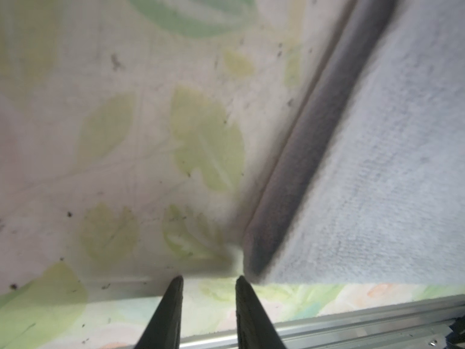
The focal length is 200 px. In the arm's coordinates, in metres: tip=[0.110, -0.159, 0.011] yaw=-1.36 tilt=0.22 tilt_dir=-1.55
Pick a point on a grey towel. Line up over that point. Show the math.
Grey towel: at (396, 213)
Where the gripper would land: (205, 280)
Error right in the image ≈ 0.087 m
Error up in the image ≈ 0.032 m
Image right, in the arm's axes = (cos(yaw), sin(yaw)) = (cos(-1.36), sin(-1.36)) = (0.209, -0.978)
Image up, in the arm's axes = (-sin(yaw), cos(yaw)) = (0.978, 0.209)
Move = error right × image right + error up × image up = 0.087 × (0.209, -0.978) + 0.032 × (0.978, 0.209) = (0.049, -0.078) m
New position = tip + move = (0.110, -0.159) + (0.049, -0.078) = (0.159, -0.237) m
Length of the move = √(0.049² + (-0.078)²) = 0.092 m
Lined up to begin with (within 0.02 m)? 0.092 ≥ 0.02, so no
